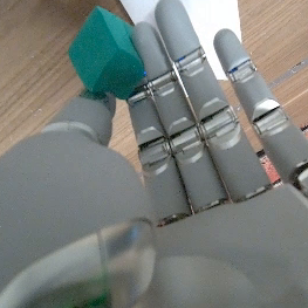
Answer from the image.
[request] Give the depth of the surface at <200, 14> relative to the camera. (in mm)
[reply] 191
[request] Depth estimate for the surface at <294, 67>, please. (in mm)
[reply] 324
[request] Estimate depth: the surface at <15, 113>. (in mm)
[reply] 218
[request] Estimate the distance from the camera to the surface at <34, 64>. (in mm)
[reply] 186
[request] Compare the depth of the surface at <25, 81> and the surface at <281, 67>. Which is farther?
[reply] surface at <281, 67>
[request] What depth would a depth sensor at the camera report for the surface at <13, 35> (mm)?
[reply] 165
